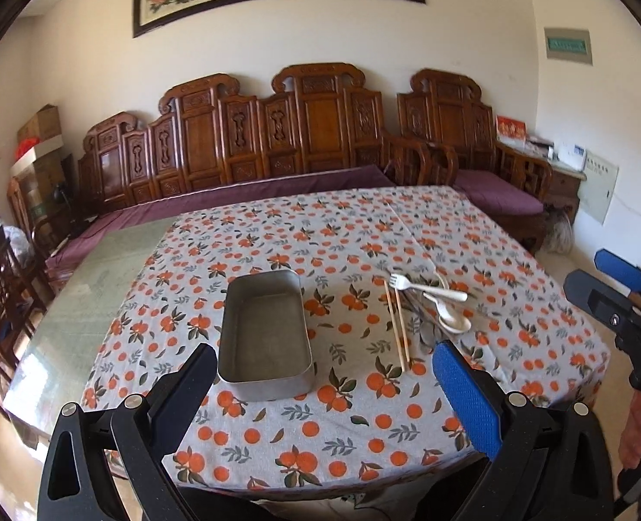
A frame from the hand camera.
Prompt: Depth order question: does the white plastic fork at pixel column 425, row 287 come after the bench at pixel column 318, row 133 going away from the camera?
[A] No
[B] Yes
Response: [A] No

Prompt: Any idea how far the spot at pixel column 135, row 287 is from the bench at pixel column 318, row 133?
[A] 84.0 centimetres
[B] 57.8 centimetres
[C] 122.0 centimetres
[D] 177.2 centimetres
Response: [C] 122.0 centimetres

Prompt: Estimate the extra distance from the camera to the spot at pixel column 268, row 326 compared with the spot at pixel column 139, row 447.
[A] 62.5 centimetres
[B] 37.6 centimetres
Response: [B] 37.6 centimetres

Prompt: What is the distance between the camera and the spot at pixel column 427, row 168?
[A] 92.9 centimetres
[B] 47.6 centimetres
Response: [A] 92.9 centimetres

